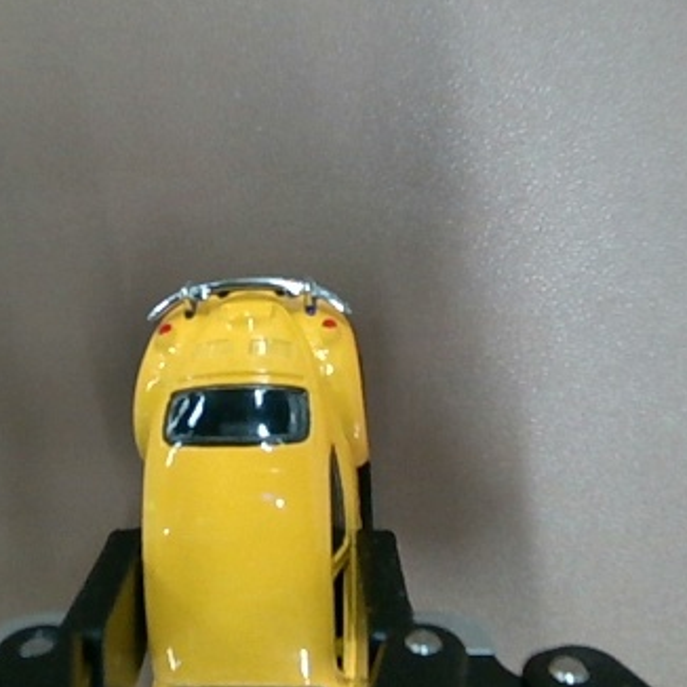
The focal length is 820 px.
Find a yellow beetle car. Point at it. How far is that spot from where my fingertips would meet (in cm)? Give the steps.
Where the fingertips would meet: pixel (250, 575), depth ≈ 16.4 cm
Yellow beetle car: pixel (249, 405), depth ≈ 14.1 cm
Forward = object depth - fingertip depth = 14.1 - 16.4 = -2.3 cm
Right of the fingertips ≈ 0.1 cm
Down from the fingertips ≈ -3.8 cm
Straight-line distance = √(forward² + right² + down²) = √((-2.3)² + 0.1² + (-3.8)²) = 4.4 cm
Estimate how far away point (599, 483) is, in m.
0.167
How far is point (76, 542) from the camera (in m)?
0.177
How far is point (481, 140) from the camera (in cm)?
16.5
